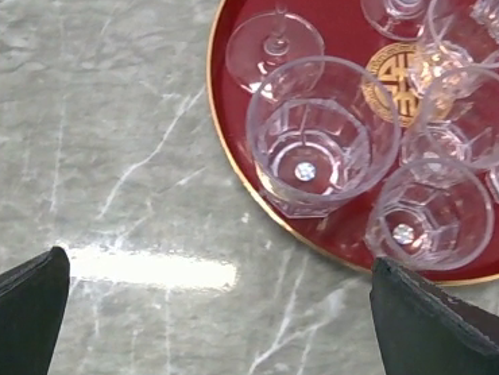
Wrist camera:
Does the end effector need a leftward or rightward shift to align with the gold emblem at [390, 65]?
Answer:
right
Can you tell how far the gold emblem at [390, 65] is from the camera? I need it in inches. Digits only.
Answer:
15.5
